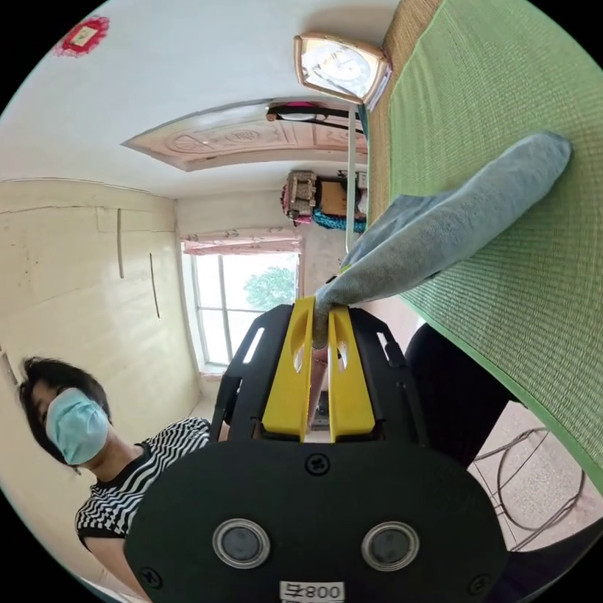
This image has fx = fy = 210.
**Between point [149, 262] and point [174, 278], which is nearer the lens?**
point [149, 262]

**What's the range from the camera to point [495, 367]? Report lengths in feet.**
0.6

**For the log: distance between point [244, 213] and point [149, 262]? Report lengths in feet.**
5.7

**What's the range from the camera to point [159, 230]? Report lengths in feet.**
9.7

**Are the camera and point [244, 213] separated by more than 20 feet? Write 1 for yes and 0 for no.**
0

